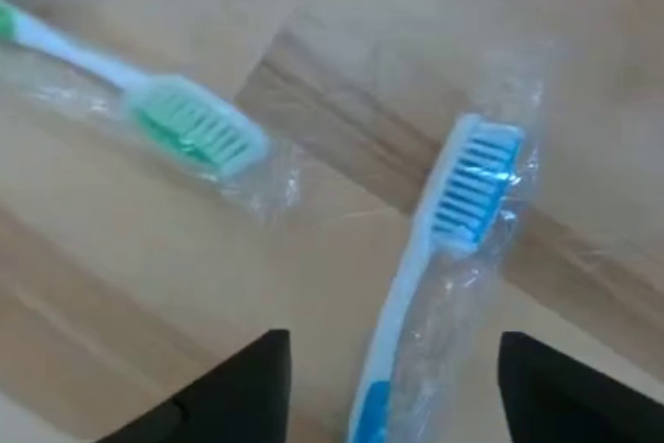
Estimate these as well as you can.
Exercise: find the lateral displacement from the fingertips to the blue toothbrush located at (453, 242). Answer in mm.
right 15
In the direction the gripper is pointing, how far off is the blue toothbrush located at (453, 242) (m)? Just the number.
0.024
